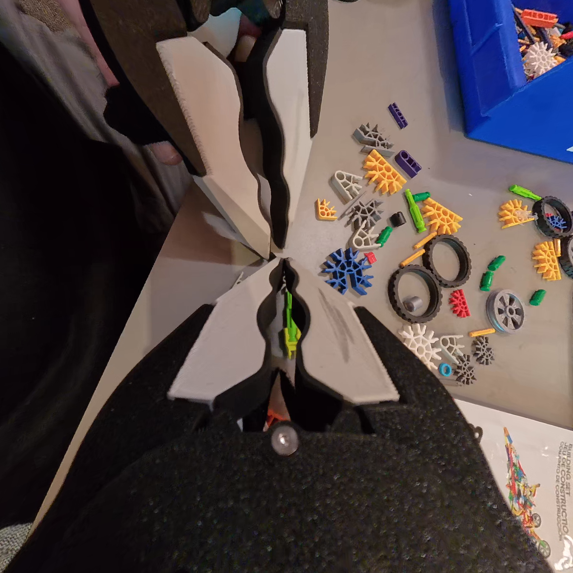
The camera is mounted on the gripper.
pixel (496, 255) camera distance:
219 mm.
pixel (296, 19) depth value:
99 mm.
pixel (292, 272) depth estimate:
122 mm.
